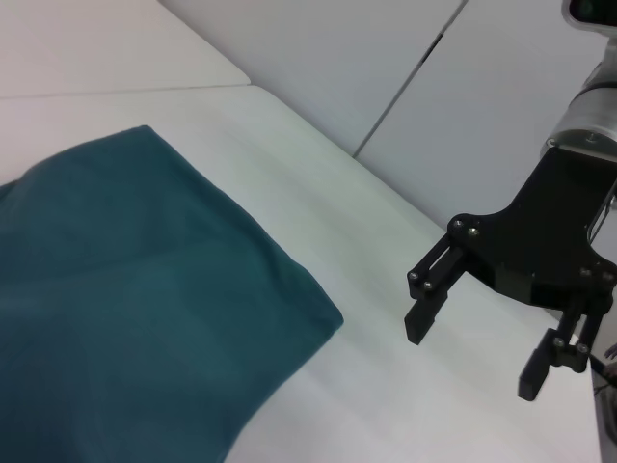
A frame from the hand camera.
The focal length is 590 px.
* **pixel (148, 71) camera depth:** 67 centimetres.
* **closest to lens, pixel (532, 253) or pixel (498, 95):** Pixel (532, 253).
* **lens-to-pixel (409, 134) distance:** 82 centimetres.
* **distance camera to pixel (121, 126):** 54 centimetres.
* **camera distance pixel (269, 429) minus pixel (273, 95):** -51 centimetres.
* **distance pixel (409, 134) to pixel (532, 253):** 51 centimetres.
